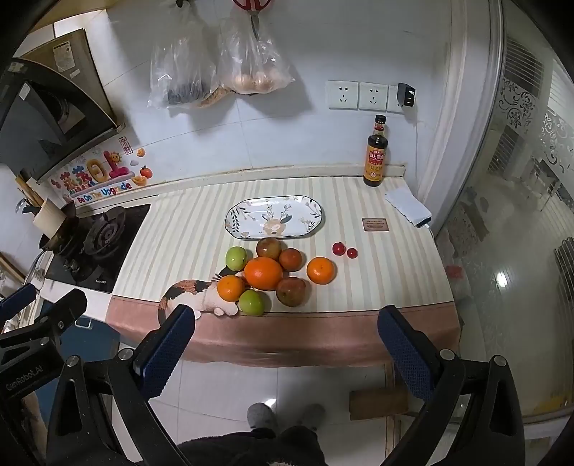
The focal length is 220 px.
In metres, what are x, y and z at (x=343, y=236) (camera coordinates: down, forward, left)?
(-0.019, 0.584, -0.158)

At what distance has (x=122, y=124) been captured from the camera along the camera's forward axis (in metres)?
0.508

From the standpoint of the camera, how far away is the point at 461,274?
1.789ft

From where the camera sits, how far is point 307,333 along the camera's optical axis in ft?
1.448

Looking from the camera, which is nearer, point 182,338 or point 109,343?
point 182,338

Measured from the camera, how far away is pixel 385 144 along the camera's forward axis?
1.859 feet

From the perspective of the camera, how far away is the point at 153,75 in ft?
1.130

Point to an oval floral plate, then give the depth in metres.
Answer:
(309,223), 0.611 metres

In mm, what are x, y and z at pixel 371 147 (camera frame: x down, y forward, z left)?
(-285, 585, -259)

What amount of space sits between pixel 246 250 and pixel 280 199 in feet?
0.625

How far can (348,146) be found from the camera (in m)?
0.654

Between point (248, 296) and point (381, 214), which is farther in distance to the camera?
point (381, 214)

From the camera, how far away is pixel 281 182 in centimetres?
74.8

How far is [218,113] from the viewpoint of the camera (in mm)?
567

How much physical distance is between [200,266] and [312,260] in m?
0.305

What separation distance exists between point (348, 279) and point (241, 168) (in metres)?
0.522

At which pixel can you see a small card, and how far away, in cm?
[375,225], 59.4 cm

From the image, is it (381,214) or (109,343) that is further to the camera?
(109,343)

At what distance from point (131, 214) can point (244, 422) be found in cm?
116.6

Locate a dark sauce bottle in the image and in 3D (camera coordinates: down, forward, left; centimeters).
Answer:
[375, 156], at (-26.3, 59.8, -27.4)

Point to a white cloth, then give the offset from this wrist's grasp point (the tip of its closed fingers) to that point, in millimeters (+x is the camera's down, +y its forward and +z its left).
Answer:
(407, 208), offset (-143, 471, -374)
